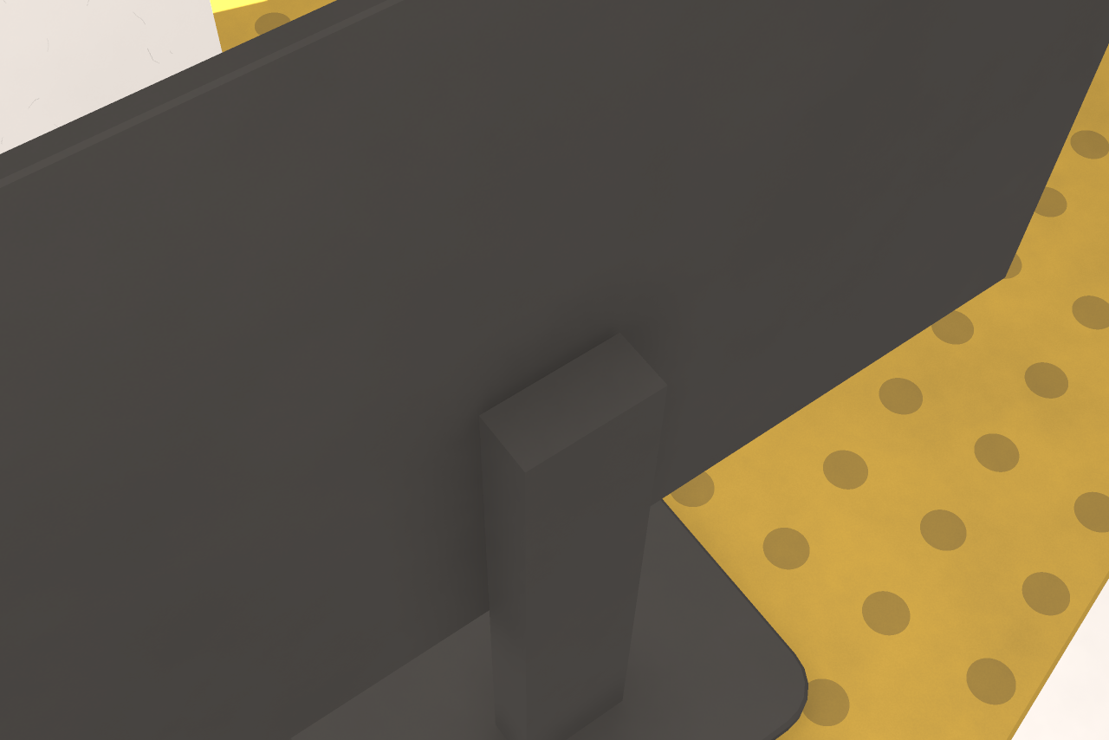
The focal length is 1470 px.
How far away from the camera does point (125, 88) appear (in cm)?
62.3

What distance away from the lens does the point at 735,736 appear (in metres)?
0.679

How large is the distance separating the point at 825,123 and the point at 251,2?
0.597m

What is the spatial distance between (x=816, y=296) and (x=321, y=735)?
30.9 cm

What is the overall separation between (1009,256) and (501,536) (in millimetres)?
291

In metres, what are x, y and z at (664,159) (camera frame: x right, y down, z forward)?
(0.032, -0.060, 0.418)

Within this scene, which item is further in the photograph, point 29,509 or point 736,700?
point 736,700

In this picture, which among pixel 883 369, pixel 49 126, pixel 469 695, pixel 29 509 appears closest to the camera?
pixel 29 509

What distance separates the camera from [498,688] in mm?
634

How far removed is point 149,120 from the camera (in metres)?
0.289

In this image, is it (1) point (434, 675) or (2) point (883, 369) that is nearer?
(1) point (434, 675)

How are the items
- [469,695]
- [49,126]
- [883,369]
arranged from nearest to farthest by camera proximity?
[49,126]
[469,695]
[883,369]

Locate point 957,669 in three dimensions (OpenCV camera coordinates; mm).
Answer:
(195, 145, 709)

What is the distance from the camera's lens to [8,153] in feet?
0.923

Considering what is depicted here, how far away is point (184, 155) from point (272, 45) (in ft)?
0.095

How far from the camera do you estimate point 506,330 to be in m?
0.432

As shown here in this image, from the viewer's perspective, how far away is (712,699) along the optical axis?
68.8cm

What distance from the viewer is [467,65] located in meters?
0.336

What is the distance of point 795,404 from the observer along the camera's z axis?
2.053ft

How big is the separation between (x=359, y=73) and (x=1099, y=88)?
2.406ft

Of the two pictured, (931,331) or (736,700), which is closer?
(736,700)

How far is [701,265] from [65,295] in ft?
0.749

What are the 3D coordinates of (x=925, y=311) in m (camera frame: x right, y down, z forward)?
(0.163, -0.026, 0.643)
